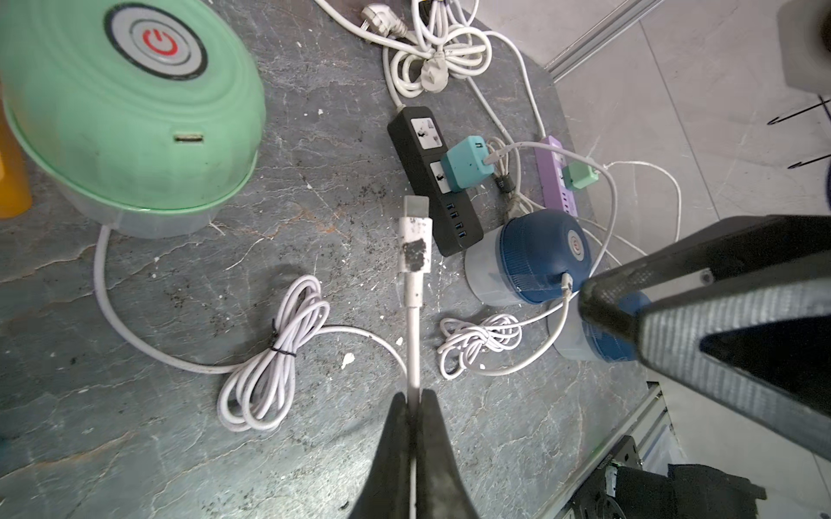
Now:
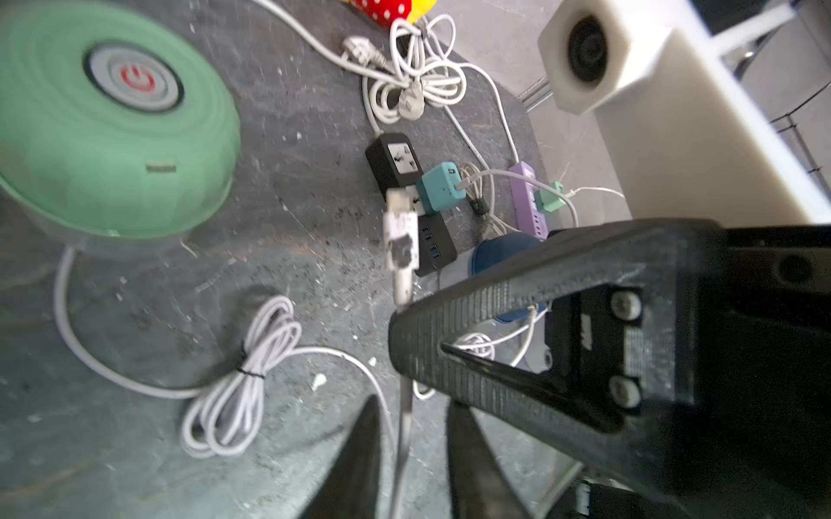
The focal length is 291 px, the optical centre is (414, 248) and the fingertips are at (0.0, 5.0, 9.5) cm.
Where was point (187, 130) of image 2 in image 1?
[212, 99]
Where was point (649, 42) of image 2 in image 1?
out of view
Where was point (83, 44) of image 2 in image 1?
[103, 6]
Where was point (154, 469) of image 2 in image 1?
[195, 440]
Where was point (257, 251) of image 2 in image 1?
[283, 229]
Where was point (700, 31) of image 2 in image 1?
out of view
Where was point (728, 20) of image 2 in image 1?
out of view
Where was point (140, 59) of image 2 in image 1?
[161, 22]
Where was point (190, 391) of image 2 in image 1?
[225, 367]
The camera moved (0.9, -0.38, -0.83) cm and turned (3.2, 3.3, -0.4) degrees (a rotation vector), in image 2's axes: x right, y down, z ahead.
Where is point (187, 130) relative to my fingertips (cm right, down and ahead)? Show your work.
Same point in image 1: (212, 99)
Lens distortion: small
Without the rotation = (212, 99) rotated by (-3.2, -3.3, 0.4) degrees = (193, 112)
Parallax in y = 112 - 130 = -18 px
Pixels from centre = 112 - 248 = -136 px
Depth = (focal length × move down - pixels from centre × move ahead) / parallax = (291 × (-0.38) - (-136) × (-0.83)) / (-18) = (-110.58 - 112.88) / (-18) = -223.46 / (-18) = 12.4 cm
Right of the camera ≈ -9.7 cm
Down from the camera ≈ -4.7 cm
Offset = (right, down, depth) - fingertips = (-9.7, -4.7, 12.4) - (0.0, 5.0, 9.5) = (-9.7, -9.7, 2.9) cm
Would closing now pinch that exact spot? no
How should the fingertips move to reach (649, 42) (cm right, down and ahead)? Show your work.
Same point in image 1: out of view, so can't triangulate
Estimated depth ≈ 7.8 cm
Right of the camera ≈ 6.3 cm
Down from the camera ≈ -5.2 cm
Offset = (right, down, depth) - fingertips = (6.3, -5.2, 7.8) - (0.0, 5.0, 9.5) = (6.3, -10.2, -1.7) cm
Would closing now pinch that exact spot? no
